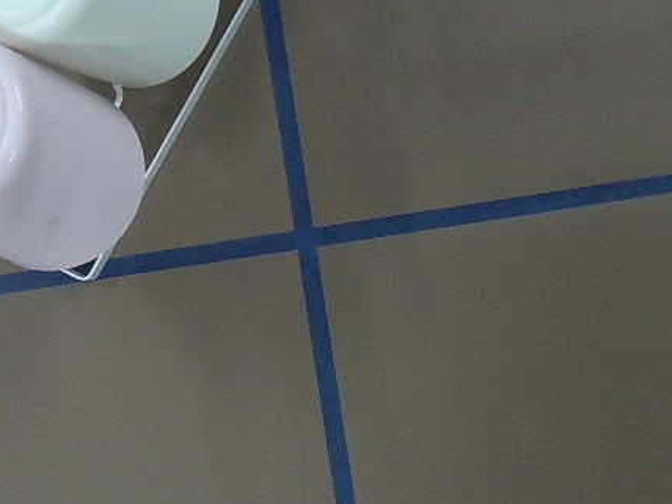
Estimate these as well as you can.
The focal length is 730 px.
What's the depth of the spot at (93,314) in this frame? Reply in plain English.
The spot at (93,314) has a depth from the camera of 14.5 inches.
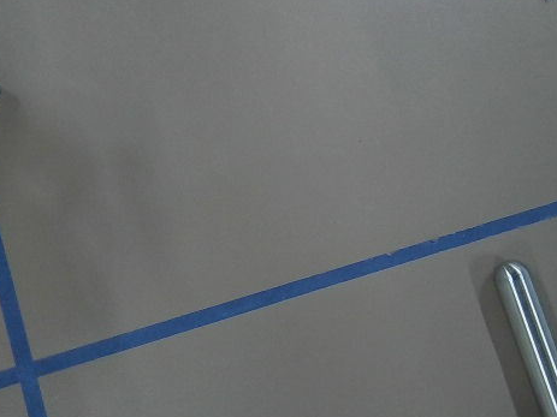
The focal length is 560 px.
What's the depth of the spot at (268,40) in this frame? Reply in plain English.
The spot at (268,40) has a depth from the camera of 14.7 inches.
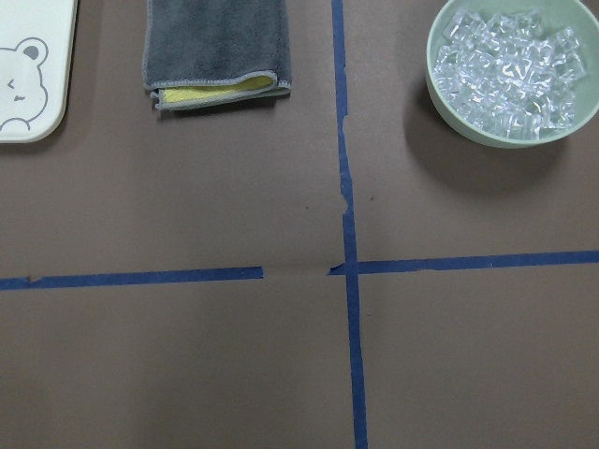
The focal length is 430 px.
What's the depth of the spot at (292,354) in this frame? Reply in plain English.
The spot at (292,354) has a depth from the camera of 13.4 inches.
